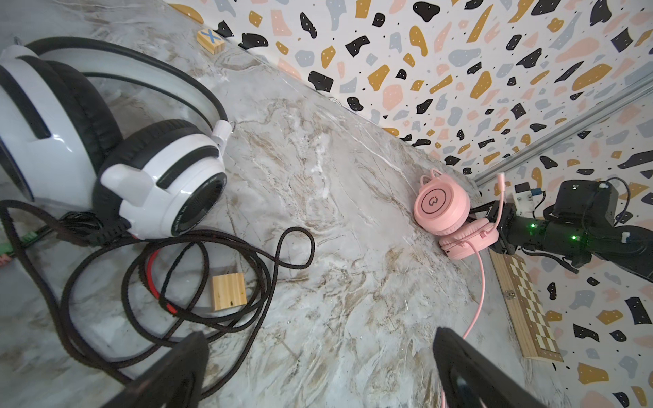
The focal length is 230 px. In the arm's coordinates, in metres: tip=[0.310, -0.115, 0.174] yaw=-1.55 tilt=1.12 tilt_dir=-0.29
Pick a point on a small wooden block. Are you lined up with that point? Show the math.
Small wooden block: at (228, 292)
Going straight down, the gripper lands at: (225, 361)
Offset right in the picture ≈ -0.011 m
Offset up in the picture ≈ 0.053 m
Picture right, in the arm's axes = (cos(yaw), sin(yaw)) = (cos(-1.55), sin(-1.55)) = (0.021, -1.000)
Picture up, in the arm's axes = (-sin(yaw), cos(yaw)) = (1.000, 0.021)
Move = offset right × picture right + offset up × picture up = -0.011 × (0.021, -1.000) + 0.053 × (1.000, 0.021) = (0.053, 0.012) m
New position = tip + move = (0.310, -0.115) + (0.053, 0.012) = (0.363, -0.103) m
Distance to move = √(0.053² + 0.012²) = 0.054 m
Lined up (within 0.02 m)? 0.054 ≥ 0.02, so no
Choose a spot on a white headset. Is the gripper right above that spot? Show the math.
White headset: at (160, 184)
Going straight down, the gripper lands at: (225, 361)
Offset right in the picture ≈ -0.084 m
Offset up in the picture ≈ 0.097 m
Picture right, in the arm's axes = (cos(yaw), sin(yaw)) = (cos(-1.55), sin(-1.55)) = (0.021, -1.000)
Picture up, in the arm's axes = (-sin(yaw), cos(yaw)) = (1.000, 0.021)
Move = offset right × picture right + offset up × picture up = -0.084 × (0.021, -1.000) + 0.097 × (1.000, 0.021) = (0.095, 0.086) m
New position = tip + move = (0.310, -0.115) + (0.095, 0.086) = (0.405, -0.029) m
Distance to move = √(0.095² + 0.086²) = 0.128 m
Lined up (within 0.02 m)? 0.128 ≥ 0.02, so no
